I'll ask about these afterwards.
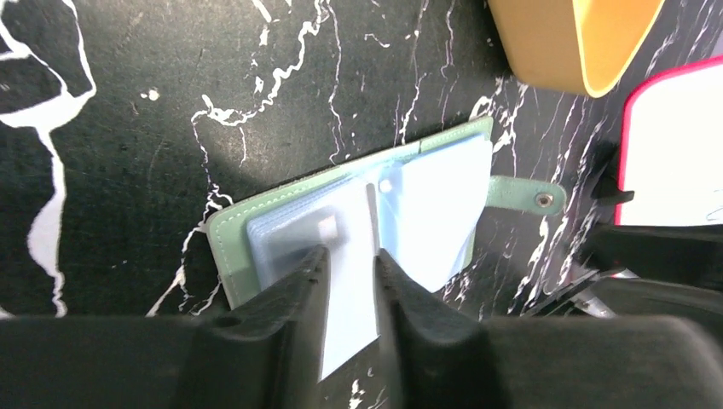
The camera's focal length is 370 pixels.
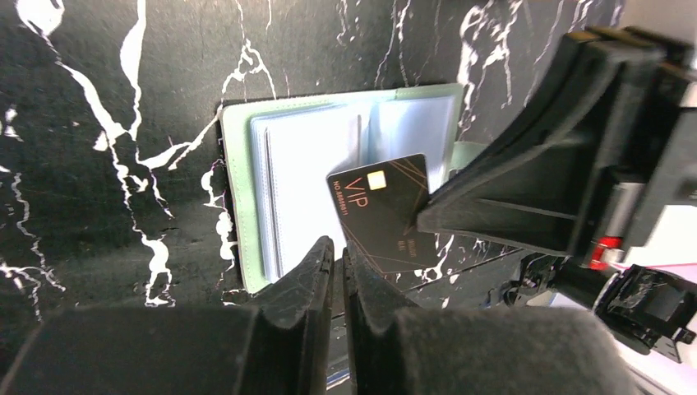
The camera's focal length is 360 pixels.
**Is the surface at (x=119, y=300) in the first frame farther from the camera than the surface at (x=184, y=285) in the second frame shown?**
No.

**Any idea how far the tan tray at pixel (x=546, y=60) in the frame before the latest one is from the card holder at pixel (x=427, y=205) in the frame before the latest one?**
About 8.8 centimeters.

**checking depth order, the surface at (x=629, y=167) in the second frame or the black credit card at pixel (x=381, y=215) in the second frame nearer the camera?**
The surface at (x=629, y=167) in the second frame.

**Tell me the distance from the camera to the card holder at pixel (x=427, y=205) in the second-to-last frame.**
About 18.4 centimeters.

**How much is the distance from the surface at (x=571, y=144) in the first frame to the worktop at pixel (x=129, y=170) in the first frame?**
About 31.8 centimeters.

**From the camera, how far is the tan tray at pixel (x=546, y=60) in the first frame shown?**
About 17.2 centimeters.

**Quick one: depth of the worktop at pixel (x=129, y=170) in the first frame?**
About 10.4 centimeters.

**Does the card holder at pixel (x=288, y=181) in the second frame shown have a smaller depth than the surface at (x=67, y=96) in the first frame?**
No.

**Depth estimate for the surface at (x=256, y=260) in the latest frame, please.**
About 19.3 centimeters.

